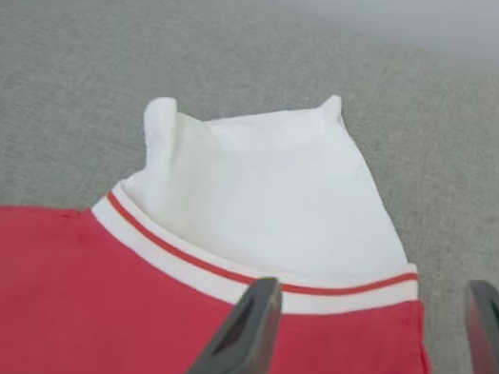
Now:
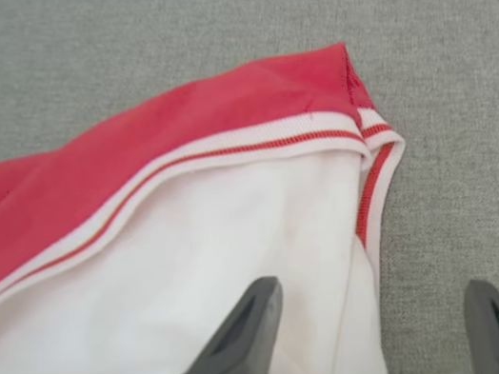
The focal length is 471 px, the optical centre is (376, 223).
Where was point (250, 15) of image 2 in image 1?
[383, 198]
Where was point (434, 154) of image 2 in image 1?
hidden
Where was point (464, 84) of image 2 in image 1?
out of view
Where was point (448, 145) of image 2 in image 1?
out of view
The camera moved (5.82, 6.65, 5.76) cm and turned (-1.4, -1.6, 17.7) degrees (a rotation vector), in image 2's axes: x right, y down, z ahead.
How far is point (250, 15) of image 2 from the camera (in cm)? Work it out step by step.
Same point in image 1: (383, 198)
Lens distortion: small
Without the rotation = (383, 198) rotated by (1.4, 1.6, -17.7) degrees = (386, 184)
Parallax in y = 184 - 15 = 169 px
Pixels from centre = 184 - 223 = -39 px
Depth = (focal length * move down - pixels from centre * move ahead) / parallax = (471 * 6.65 - (-39) * 5.76) / 169 = (3132.15 - (-224.64)) / 169 = 3356.79 / 169 = 19.9 cm
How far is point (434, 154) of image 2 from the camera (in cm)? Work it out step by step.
Same point in image 1: hidden, so can't triangulate
Depth by eye: about 16.5 cm
